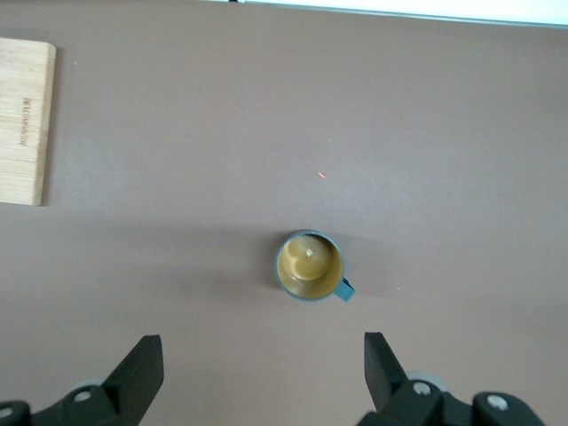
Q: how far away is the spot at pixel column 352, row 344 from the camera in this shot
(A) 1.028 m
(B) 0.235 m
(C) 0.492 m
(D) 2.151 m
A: C
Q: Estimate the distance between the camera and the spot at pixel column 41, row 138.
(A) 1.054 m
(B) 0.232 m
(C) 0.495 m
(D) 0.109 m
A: C
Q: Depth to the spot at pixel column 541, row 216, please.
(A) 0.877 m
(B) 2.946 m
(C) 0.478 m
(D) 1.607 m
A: C
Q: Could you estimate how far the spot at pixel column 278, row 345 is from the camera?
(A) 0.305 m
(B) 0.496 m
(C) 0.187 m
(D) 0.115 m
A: B
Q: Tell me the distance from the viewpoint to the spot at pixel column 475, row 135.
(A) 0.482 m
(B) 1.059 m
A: A
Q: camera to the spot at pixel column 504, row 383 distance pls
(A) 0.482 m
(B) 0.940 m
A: A
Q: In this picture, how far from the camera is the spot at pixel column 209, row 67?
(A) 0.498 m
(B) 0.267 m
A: A
